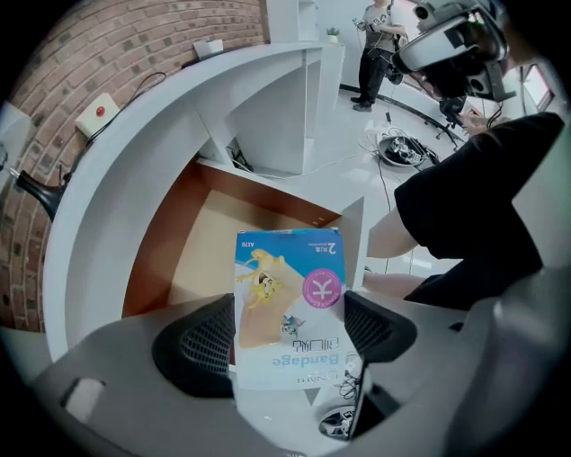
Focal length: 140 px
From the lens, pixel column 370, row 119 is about 1141 mm away.
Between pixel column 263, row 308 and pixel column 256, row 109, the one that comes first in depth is pixel column 263, row 308.
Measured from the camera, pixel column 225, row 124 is 607 mm away.
